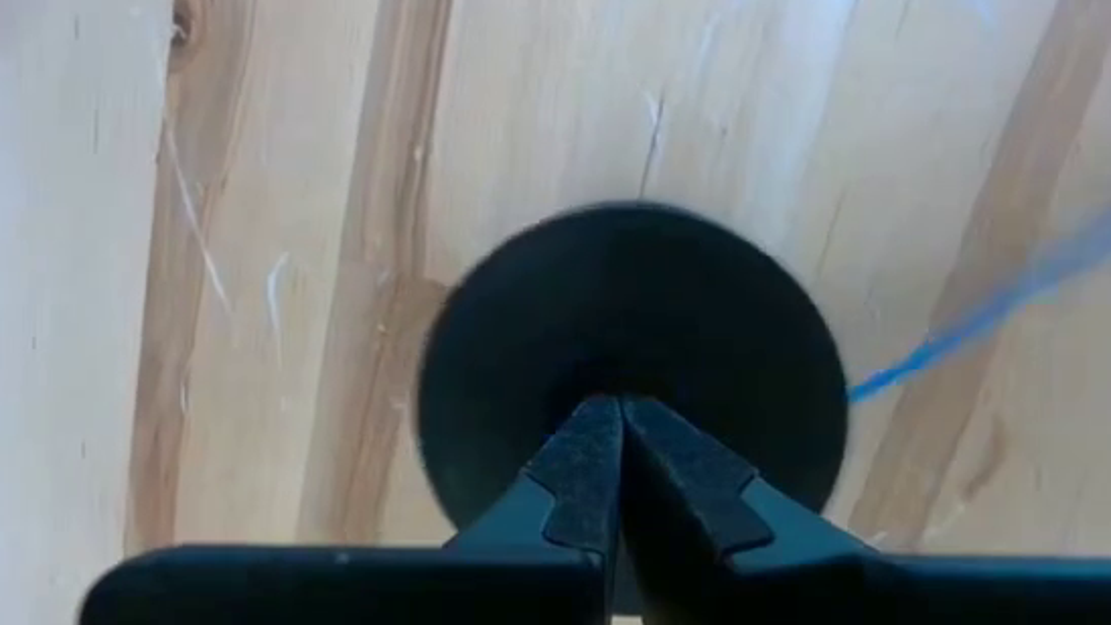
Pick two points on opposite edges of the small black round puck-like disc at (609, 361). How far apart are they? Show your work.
Physical span ≈ 8.0 cm
Edge pixels: (423, 371), (834, 350)
Span in the image = sqrt((834 - 423)^2 + (371 - 350)^2) = 412 px
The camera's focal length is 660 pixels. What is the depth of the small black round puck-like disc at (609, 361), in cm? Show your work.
Depth = focal length * physical span / span in the image = 660 * 8.0 / 412 = 12.8 cm
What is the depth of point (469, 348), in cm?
13.1
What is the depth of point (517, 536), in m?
0.062
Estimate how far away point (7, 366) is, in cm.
14.8
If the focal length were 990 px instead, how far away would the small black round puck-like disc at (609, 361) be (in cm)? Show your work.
Depth = focal length * physical span / span in the image = 990 * 8.0 / 412 = 19.2 cm
